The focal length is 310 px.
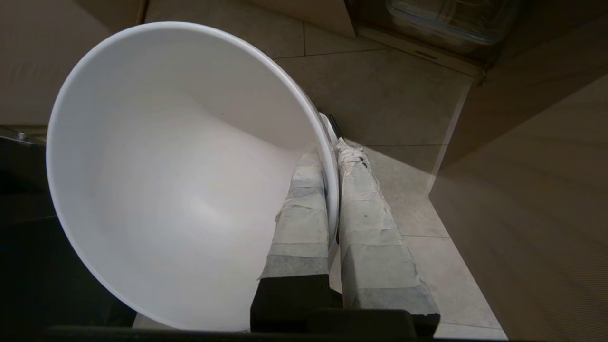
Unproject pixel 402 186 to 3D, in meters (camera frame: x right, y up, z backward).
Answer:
(0.354, -0.054, -1.122)

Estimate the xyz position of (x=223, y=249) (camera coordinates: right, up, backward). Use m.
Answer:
(-0.043, -0.041, -0.163)

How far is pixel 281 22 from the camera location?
3.731 feet

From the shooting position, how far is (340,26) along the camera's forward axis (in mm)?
959

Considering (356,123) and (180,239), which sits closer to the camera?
(180,239)

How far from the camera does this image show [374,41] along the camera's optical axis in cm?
107.0

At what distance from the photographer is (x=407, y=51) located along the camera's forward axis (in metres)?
0.998

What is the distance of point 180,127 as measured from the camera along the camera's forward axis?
16.0 cm

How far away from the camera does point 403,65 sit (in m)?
1.060

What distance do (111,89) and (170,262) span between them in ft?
0.278

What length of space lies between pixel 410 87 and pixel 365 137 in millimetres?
228

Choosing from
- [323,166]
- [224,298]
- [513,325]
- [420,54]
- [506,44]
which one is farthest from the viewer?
[420,54]

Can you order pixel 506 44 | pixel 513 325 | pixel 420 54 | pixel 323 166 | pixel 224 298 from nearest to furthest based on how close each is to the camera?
1. pixel 323 166
2. pixel 224 298
3. pixel 513 325
4. pixel 506 44
5. pixel 420 54

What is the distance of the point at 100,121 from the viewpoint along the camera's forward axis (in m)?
0.134

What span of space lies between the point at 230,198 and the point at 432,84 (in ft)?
3.428

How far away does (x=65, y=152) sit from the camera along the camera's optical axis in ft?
0.420

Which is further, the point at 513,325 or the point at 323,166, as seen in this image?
the point at 513,325

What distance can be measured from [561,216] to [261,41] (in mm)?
1078

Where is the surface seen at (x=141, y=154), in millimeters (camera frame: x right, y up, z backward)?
(-82, 9, -154)

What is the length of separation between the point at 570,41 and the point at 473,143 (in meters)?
0.327

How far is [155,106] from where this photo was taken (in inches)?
5.77

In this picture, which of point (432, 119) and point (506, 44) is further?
point (432, 119)

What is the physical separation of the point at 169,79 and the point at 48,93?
4.101 feet
